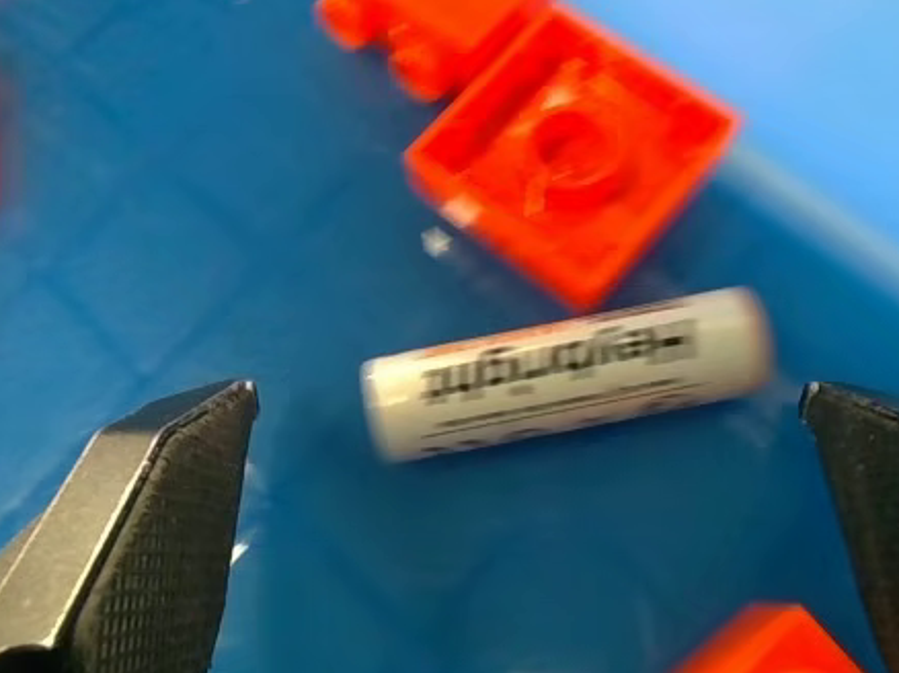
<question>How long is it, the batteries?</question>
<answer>5.3 cm.</answer>
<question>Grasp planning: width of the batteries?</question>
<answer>1.4 cm.</answer>
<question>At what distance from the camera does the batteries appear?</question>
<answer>10.2 cm.</answer>
